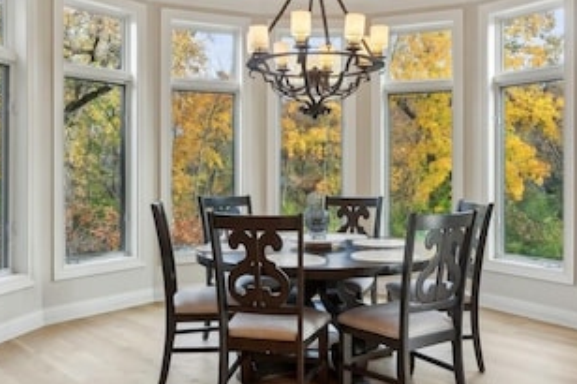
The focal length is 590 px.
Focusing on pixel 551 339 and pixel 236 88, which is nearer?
pixel 551 339

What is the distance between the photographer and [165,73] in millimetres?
5133

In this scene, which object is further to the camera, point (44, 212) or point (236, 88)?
point (236, 88)

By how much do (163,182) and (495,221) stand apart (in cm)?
283

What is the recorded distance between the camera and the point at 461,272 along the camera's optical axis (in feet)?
9.43

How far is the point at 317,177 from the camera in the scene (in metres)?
5.51

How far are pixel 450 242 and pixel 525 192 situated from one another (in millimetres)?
2172

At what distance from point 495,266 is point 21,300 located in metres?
3.59

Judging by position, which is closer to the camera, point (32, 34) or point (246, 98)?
point (32, 34)

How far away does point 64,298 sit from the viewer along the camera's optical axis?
4.68 meters

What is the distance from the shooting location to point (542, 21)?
177 inches

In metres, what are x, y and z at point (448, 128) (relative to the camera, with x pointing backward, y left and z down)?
(-5.03, -1.39, -0.55)

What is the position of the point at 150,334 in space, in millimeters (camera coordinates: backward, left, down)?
(-4261, 943, 983)

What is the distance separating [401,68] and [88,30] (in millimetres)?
2653

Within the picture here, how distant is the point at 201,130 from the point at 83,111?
1.02 m

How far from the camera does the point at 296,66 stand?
3.42 metres

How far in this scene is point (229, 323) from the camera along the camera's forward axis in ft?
9.53

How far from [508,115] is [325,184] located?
174 cm

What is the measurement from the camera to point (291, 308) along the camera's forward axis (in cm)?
278

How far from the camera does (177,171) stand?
208 inches

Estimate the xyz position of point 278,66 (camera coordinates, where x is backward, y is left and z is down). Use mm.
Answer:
(-3451, 52, -734)
